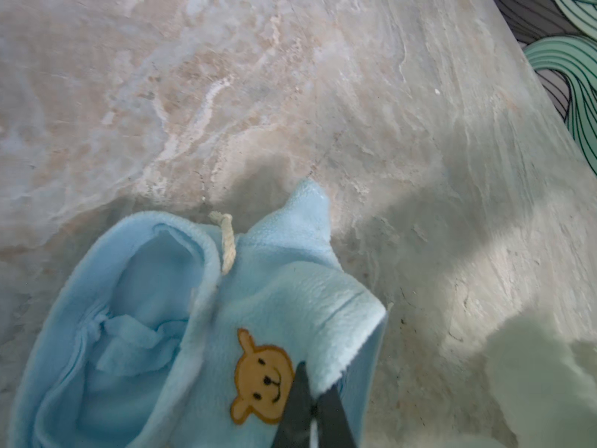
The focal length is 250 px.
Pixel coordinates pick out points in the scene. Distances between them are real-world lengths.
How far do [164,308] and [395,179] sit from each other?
22.1cm

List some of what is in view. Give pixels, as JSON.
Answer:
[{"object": "light blue fleece hoodie", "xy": [188, 310]}]

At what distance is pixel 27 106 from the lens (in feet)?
0.52

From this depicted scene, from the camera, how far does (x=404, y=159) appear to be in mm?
264

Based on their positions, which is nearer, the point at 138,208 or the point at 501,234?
the point at 138,208

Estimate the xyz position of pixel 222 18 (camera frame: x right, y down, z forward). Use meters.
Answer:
(-0.066, -0.170, 0.230)

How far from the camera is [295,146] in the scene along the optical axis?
0.22m

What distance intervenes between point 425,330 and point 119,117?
0.28 metres

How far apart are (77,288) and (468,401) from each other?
292 millimetres

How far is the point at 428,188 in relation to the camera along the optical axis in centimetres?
26.5

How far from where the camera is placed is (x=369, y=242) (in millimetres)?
219

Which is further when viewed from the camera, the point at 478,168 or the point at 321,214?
the point at 478,168

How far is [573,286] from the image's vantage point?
31.4cm

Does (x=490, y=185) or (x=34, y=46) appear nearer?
(x=34, y=46)

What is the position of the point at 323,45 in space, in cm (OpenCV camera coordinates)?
(2.7, -17.5, 26.7)

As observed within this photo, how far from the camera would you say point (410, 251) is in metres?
0.23

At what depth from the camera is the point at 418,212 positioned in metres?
0.25

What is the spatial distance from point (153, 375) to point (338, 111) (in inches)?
9.50
